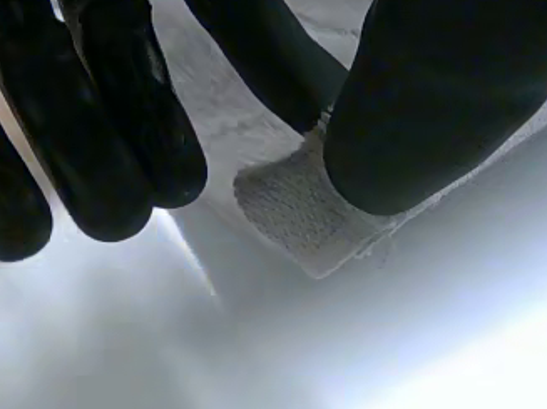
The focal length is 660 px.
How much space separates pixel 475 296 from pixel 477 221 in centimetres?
2.9

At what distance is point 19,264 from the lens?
0.25m

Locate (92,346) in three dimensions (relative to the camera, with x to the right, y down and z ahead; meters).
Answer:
(-0.063, 0.050, 0.223)

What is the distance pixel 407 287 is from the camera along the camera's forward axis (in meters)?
0.23

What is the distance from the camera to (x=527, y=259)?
23.1 centimetres

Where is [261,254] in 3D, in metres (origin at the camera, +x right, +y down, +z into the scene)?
(-0.005, 0.018, 0.237)

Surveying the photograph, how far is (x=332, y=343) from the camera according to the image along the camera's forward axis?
21.7 cm

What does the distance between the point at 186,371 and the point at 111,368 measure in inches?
1.05

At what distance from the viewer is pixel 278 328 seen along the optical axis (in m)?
0.22

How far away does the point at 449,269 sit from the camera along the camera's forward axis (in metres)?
0.23

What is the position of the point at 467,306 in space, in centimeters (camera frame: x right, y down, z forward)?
(6.3, 3.4, 22.3)

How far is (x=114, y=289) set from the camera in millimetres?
237

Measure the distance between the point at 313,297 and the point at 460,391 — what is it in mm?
54

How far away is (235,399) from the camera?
208 mm

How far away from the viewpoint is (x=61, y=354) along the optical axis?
22.2 centimetres
